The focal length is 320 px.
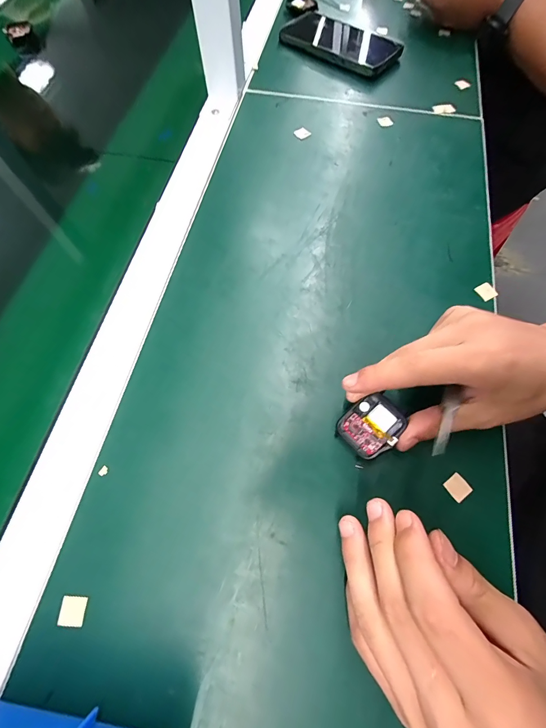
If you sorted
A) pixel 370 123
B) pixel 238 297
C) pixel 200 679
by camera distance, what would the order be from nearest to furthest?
pixel 200 679 → pixel 238 297 → pixel 370 123

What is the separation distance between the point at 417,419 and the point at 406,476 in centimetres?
4.5

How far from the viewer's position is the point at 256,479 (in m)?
0.23

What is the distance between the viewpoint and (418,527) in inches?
6.21

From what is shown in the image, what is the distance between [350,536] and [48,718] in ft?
0.64

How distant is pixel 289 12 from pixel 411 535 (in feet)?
2.30

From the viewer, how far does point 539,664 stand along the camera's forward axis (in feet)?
0.46

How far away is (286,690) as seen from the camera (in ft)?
0.62

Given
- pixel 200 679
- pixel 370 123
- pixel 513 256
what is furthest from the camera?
pixel 513 256

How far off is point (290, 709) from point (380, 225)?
0.39 meters

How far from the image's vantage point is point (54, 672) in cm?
18.8

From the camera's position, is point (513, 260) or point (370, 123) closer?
point (370, 123)

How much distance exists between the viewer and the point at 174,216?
0.41 meters

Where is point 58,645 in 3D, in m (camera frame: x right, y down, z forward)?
(-0.131, 0.172, 0.193)

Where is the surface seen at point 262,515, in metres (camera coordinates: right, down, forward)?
(-0.008, 0.107, 0.223)

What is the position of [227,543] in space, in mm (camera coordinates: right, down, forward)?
(-31, 122, 215)

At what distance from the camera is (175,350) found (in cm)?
27.3

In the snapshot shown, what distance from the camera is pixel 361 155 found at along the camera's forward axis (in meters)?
0.36

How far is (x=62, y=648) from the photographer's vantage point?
0.19 meters

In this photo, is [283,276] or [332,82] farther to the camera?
[332,82]

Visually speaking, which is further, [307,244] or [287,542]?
[307,244]

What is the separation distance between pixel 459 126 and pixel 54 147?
1087mm

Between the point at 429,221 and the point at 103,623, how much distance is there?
433mm
